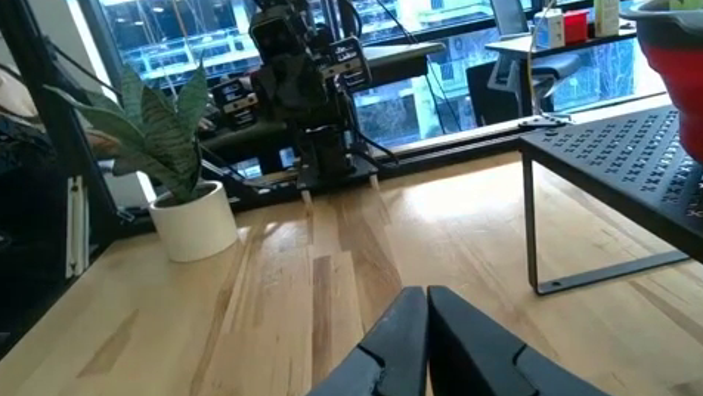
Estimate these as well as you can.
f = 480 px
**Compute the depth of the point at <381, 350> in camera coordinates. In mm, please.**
around 72 mm

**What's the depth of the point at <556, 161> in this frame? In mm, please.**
around 298 mm

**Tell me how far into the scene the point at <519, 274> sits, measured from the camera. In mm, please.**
around 426 mm

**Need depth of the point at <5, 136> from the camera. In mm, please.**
around 867 mm

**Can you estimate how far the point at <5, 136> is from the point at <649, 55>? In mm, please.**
around 982 mm

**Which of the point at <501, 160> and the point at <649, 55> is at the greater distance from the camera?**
the point at <501, 160>

